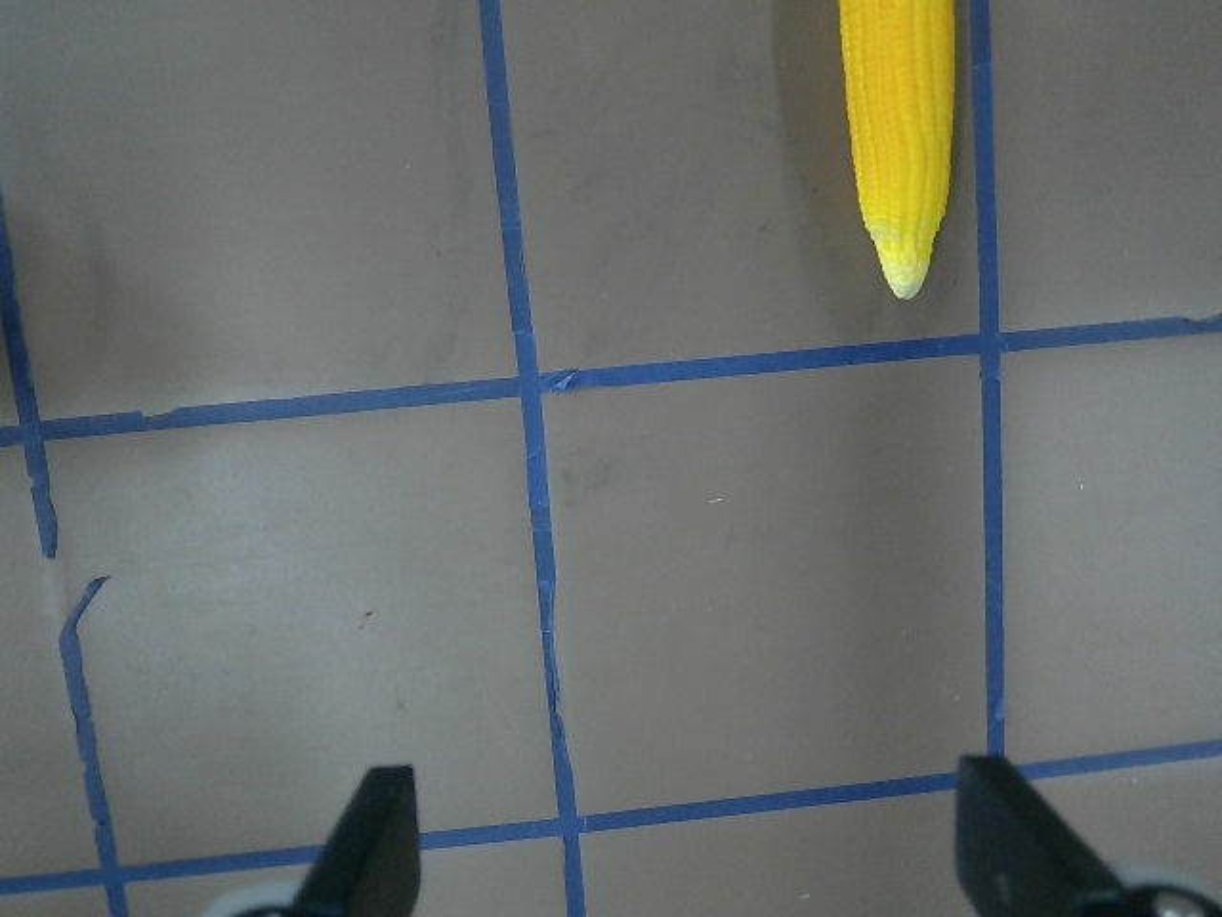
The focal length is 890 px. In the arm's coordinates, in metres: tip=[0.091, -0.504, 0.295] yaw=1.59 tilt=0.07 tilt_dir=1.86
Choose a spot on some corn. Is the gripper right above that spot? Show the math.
Corn: pixel (898, 42)
Where the gripper would land: (606, 524)
Offset right in the picture ~ 0.130 m
Offset up in the picture ~ 0.218 m
Picture right, in the arm's axes = (cos(yaw), sin(yaw)) = (cos(1.59), sin(1.59)) = (-0.019, 1.000)
Picture up, in the arm's axes = (-sin(yaw), cos(yaw)) = (-1.000, -0.019)
Move = offset right * picture right + offset up * picture up = 0.130 * (-0.019, 1.000) + 0.218 * (-1.000, -0.019) = (-0.220, 0.126) m
Target = tip + move = (0.091, -0.504) + (-0.220, 0.126) = (-0.129, -0.378) m
Length of the move = sqrt((-0.220)**2 + 0.126**2) = 0.254 m
Lined up (within 0.02 m)? 0.254 >= 0.02, so no
